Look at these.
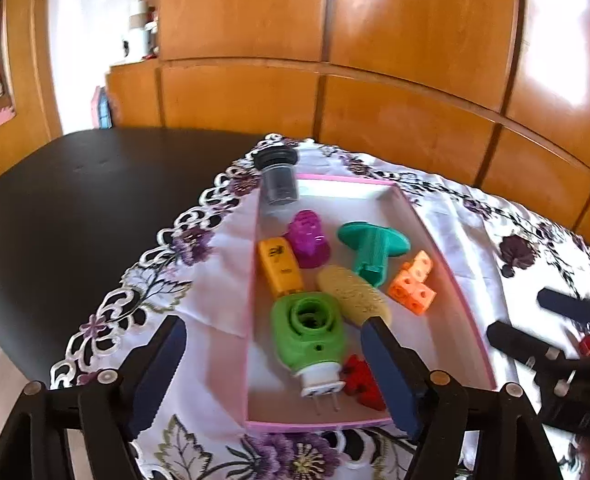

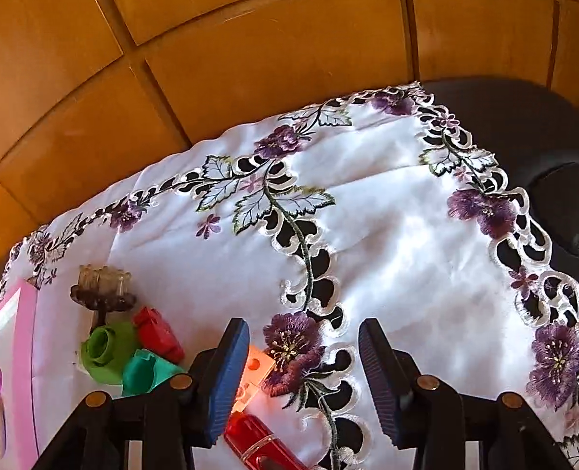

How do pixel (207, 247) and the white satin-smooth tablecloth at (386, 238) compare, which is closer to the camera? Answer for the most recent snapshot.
white satin-smooth tablecloth at (386, 238)
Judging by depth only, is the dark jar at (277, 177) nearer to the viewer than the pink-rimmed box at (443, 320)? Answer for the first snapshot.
No.
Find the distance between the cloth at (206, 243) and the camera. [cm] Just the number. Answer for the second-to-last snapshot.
29.5
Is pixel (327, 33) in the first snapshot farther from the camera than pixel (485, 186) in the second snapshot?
Yes.
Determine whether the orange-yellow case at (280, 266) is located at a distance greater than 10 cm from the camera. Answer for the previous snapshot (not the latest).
Yes.
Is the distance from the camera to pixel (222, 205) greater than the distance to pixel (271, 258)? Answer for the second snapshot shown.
Yes.
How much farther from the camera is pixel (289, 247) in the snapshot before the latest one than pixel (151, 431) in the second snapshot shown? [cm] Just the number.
19.9
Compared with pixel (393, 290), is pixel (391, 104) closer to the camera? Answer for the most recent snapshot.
No.
